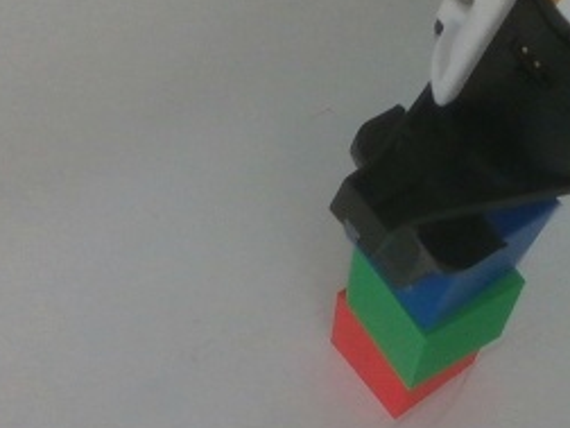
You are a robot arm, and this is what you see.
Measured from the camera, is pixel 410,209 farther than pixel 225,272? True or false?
False.

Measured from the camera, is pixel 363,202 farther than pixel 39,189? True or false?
False.

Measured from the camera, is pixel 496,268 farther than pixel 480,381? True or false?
False.

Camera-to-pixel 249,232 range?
Maybe 22.0 inches.

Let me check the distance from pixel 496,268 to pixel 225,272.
Close to 7.4 inches.

